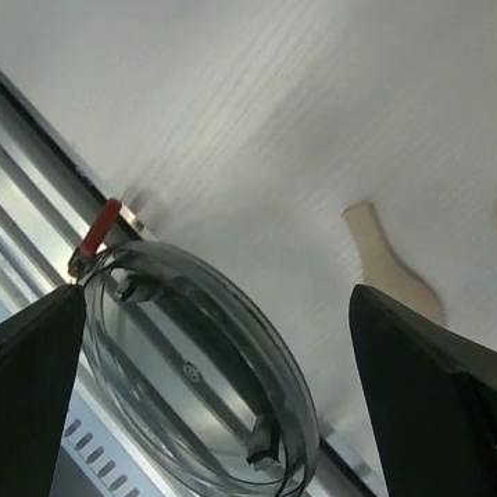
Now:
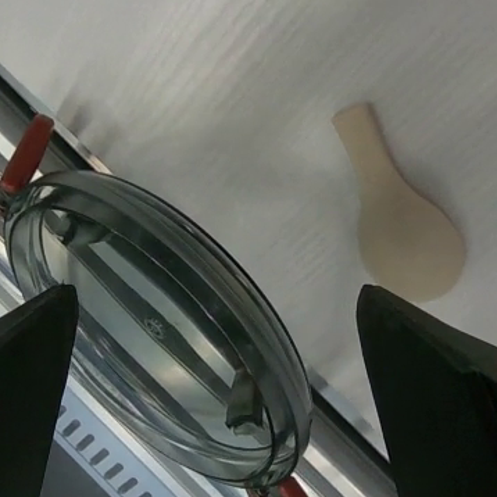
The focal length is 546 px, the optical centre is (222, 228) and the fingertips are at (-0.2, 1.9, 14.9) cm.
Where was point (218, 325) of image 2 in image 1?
[252, 368]
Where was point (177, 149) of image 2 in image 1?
[217, 230]
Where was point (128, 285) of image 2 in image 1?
[167, 338]
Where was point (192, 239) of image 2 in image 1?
[234, 300]
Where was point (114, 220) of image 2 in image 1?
[170, 277]
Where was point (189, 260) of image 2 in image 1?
[233, 315]
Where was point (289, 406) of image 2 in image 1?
[302, 437]
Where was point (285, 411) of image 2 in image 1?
[298, 443]
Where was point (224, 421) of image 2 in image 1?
[244, 457]
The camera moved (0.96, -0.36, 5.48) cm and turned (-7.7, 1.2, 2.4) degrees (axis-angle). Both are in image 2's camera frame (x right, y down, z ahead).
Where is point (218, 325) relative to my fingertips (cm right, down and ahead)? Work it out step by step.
Match in image 1: (252, 368)
Lens distortion: small
With the camera's turn undone = (252, 368) rotated by (7.7, -1.2, -2.4) degrees = (244, 291)
Shift in y = 291 − 325 = -34 px
Pixels from centre = 291 − 228 = 63 px
Depth = (focal length × move down − pixels from centre × move ahead) / shift = (546 × (-0.36) − 63 × 5.48) / (-34) = (-196.56 − 345.24) / (-34) = -541.8 / (-34) = 15.9 cm
Right of the camera = (x − centre x) × depth / focal length = (218 − 222) × 15.9 / 546 = -0.1 cm
Down from the camera = (y − centre y) × depth / focal length = (325 − 228) × 15.9 / 546 = 2.8 cm
Offset = (right, down, depth) − fingertips = (-0.1, 2.8, 15.9) − (-0.2, 1.9, 14.9) = (0.1, 0.9, 1.0) cm
Between the fingers? maybe
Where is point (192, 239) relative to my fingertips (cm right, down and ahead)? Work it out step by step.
Match in image 1: (234, 300)
Lens distortion: small
With the camera's turn undone = (234, 300) rotated by (7.7, -1.2, -2.4) degrees = (224, 226)
Shift in x = 224 − 192 = 32 px
Pixels from centre = 224 − 222 = 2 px
Depth = (focal length × move right − pixels from centre × move ahead) / shift = (546 × 0.96 − 2 × 5.48) / 32 = (524.16 − 10.96) / 32 = 513.2 / 32 = 16.0 cm
Right of the camera = (x − centre x) × depth / focal length = (192 − 222) × 16.0 / 546 = -0.9 cm
Down from the camera = (y − centre y) × depth / focal length = (239 − 228) × 16.0 / 546 = 0.3 cm
Offset = (right, down, depth) − fingertips = (-0.9, 0.3, 16.0) − (-0.2, 1.9, 14.9) = (-0.7, -1.6, 1.1) cm
Between the fingers? no
